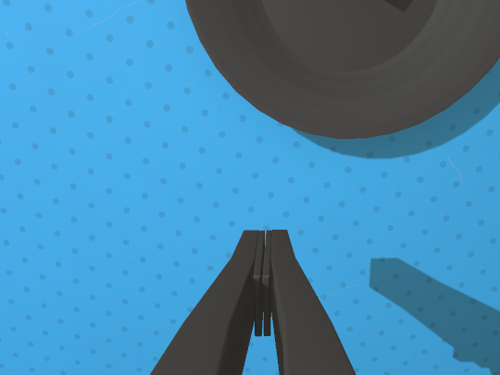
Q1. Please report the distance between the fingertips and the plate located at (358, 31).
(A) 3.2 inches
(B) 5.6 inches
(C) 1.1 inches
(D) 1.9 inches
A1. (B)

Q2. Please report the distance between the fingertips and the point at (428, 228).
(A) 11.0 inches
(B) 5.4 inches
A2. (B)

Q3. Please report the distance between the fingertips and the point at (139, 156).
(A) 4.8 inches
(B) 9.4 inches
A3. (A)

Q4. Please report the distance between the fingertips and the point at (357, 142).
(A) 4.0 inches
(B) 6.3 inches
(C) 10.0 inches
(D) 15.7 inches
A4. (A)

